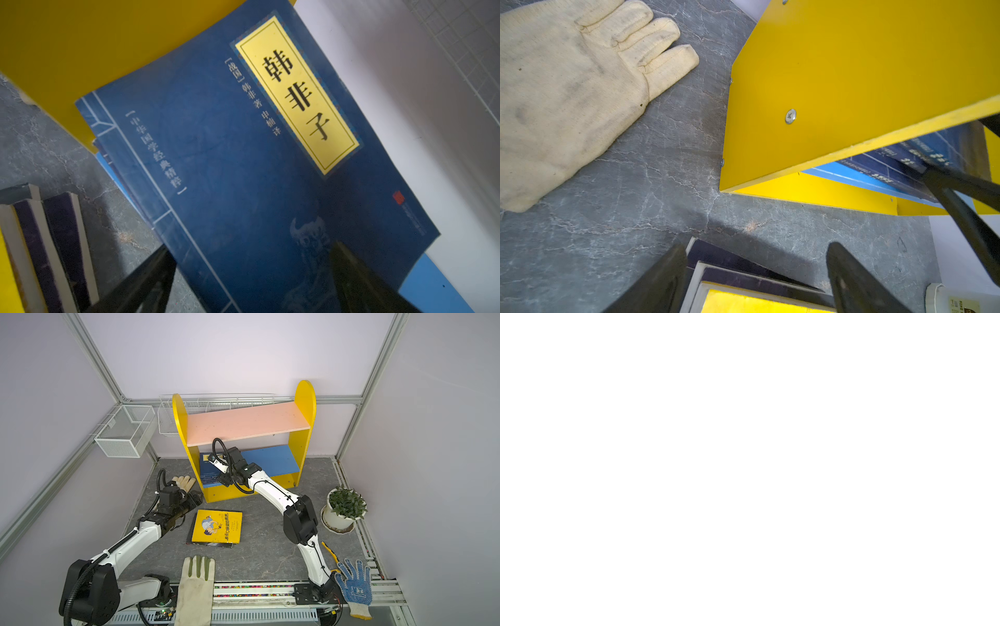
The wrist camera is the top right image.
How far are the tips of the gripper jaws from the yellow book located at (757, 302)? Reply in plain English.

The gap from the gripper tips to the yellow book located at (757, 302) is around 84 mm.

